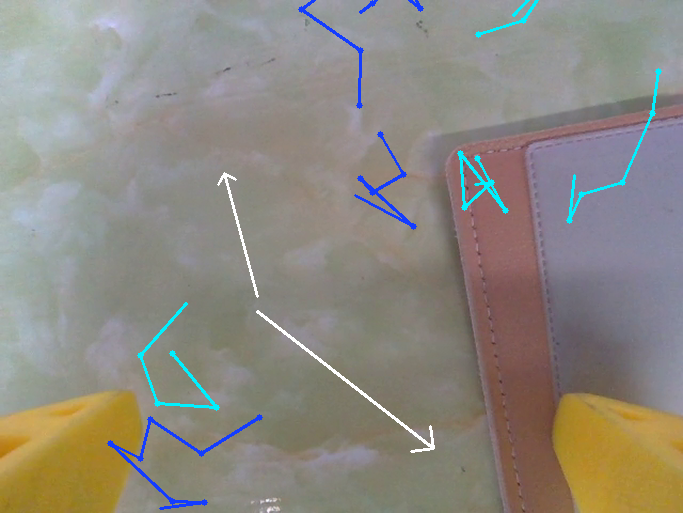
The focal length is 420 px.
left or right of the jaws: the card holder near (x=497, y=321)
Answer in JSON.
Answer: {"estimate": "right"}
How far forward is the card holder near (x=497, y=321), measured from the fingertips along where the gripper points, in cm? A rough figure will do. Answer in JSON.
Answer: {"estimate_cm": 1}
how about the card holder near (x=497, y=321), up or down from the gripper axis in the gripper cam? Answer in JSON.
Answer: {"estimate": "up"}
